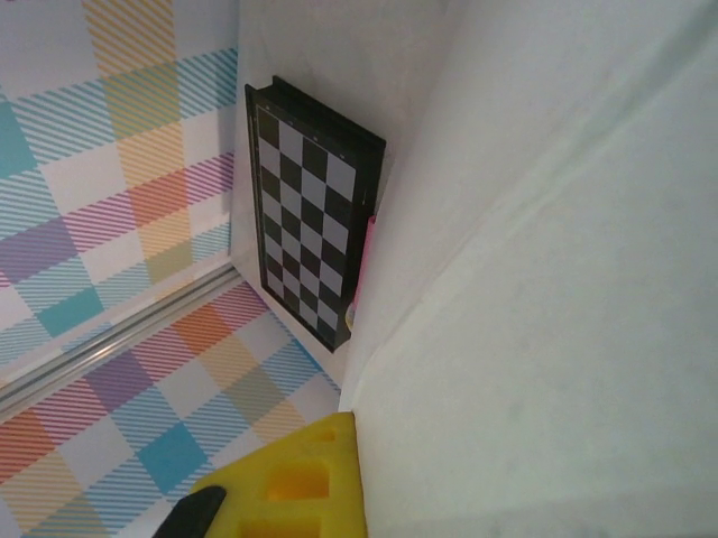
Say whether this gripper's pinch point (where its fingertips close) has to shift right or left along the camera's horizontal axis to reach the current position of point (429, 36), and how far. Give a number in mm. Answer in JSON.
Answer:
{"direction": "right", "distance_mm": 59}

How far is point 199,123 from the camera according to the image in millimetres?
609

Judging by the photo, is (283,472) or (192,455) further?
(192,455)

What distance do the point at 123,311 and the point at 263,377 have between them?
0.952 feet

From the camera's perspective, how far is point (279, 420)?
33.19 inches

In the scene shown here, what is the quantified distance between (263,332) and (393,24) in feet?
2.267

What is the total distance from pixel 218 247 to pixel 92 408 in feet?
1.199

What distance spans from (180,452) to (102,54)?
63.4 centimetres

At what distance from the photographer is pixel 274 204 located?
58.7 cm

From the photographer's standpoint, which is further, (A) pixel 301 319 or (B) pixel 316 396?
(B) pixel 316 396

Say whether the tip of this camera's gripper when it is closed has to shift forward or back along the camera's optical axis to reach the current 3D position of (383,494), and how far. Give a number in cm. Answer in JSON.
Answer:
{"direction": "back", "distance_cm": 3.2}

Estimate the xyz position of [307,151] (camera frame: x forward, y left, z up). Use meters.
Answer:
(0.476, 0.050, 0.128)

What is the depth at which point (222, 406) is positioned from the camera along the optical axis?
832 millimetres

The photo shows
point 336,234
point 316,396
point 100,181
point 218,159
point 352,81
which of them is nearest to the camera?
point 352,81

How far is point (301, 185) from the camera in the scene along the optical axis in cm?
52.0

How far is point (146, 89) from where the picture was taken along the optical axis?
513 millimetres

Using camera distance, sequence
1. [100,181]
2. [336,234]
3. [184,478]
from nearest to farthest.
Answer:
[336,234] → [100,181] → [184,478]

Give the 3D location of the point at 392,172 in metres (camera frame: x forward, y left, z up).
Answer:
(0.456, -0.040, 0.102)

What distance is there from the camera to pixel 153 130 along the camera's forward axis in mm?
565

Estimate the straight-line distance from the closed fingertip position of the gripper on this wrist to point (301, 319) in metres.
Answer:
0.622

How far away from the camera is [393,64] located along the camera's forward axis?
0.391 m

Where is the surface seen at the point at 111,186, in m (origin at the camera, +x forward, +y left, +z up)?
(0.585, 0.324, 0.112)

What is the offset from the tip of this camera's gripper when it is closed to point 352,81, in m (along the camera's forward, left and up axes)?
(0.343, 0.002, 0.223)

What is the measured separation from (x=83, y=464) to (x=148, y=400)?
0.136 metres

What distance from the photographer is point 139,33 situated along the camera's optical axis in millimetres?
458

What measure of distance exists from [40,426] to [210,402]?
0.275 metres

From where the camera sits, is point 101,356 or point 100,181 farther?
point 101,356
